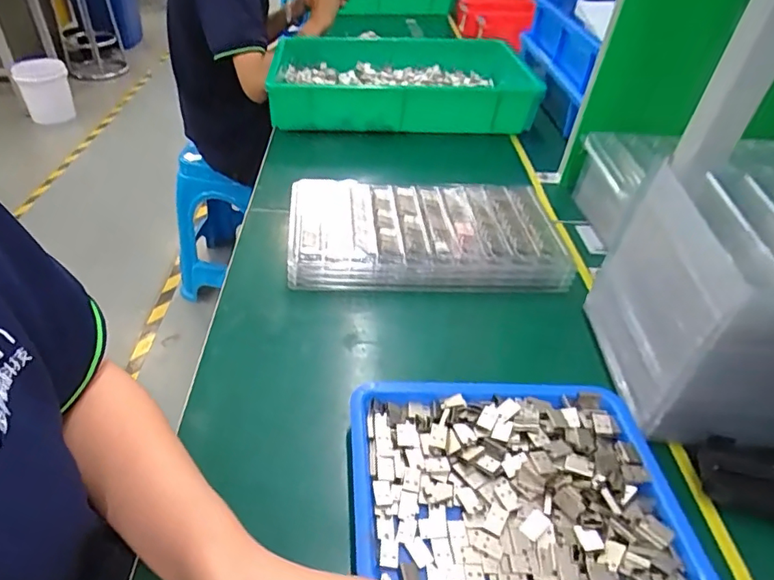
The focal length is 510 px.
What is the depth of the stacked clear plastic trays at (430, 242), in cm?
59.4
